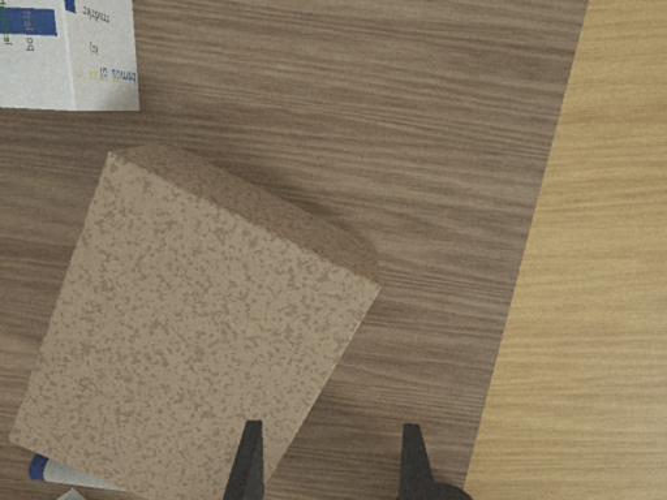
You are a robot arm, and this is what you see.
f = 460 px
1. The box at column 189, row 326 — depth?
7.0 inches
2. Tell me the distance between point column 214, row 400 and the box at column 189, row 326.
1.3 inches
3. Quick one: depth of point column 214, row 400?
7.4 inches
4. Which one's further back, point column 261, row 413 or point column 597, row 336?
point column 597, row 336
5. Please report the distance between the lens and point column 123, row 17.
7.4 inches
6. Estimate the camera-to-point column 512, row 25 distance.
7.6 inches
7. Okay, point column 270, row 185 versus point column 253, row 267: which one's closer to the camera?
point column 253, row 267
